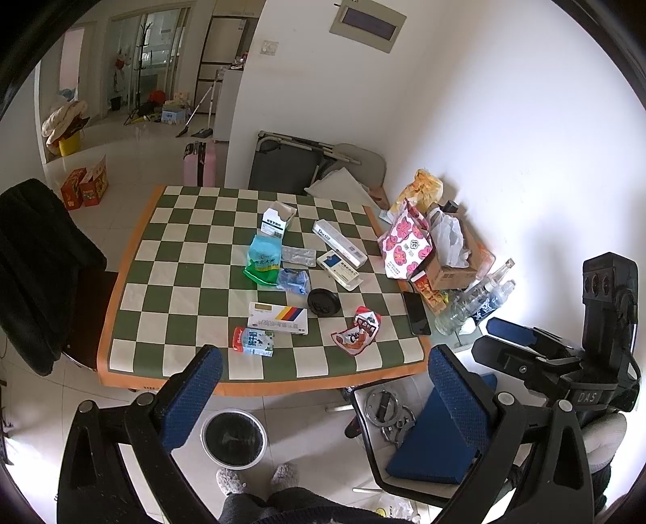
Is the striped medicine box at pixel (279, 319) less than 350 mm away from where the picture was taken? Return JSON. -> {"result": false}
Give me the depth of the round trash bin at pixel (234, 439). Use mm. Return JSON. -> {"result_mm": 807}
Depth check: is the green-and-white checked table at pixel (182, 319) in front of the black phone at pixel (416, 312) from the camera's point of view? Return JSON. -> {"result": true}
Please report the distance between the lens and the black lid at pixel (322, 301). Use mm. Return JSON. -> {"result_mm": 649}
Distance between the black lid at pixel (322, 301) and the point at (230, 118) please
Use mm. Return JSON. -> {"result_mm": 2645}
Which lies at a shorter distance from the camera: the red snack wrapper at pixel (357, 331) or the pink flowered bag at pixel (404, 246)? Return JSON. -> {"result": "red snack wrapper"}
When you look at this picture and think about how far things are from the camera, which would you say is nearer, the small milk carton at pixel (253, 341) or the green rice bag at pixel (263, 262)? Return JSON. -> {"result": "small milk carton"}
